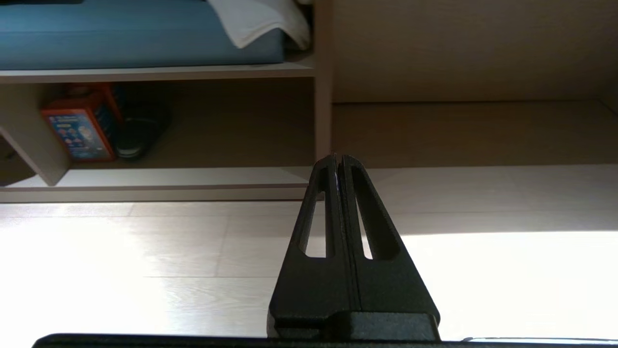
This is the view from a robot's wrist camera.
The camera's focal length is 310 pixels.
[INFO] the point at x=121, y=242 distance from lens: 87.5 cm
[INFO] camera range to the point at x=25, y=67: 68.5 cm
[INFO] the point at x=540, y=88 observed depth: 126.9 cm
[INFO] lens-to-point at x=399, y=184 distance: 100.9 cm
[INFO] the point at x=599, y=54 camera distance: 117.4 cm
